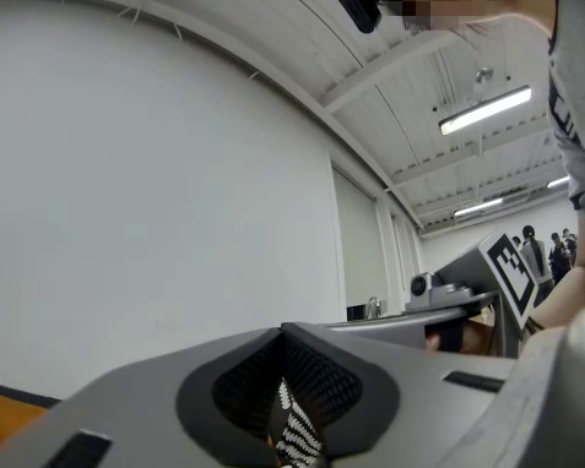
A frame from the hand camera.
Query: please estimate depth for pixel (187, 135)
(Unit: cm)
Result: Approximately 75.0 centimetres
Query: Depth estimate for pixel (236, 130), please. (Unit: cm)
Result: Approximately 98.5 centimetres
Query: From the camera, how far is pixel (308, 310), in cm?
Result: Approximately 101.2 centimetres
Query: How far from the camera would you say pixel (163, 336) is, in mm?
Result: Approximately 485 millimetres
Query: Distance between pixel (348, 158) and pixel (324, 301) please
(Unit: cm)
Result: Approximately 175.5 centimetres
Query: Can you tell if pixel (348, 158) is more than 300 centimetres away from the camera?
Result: No
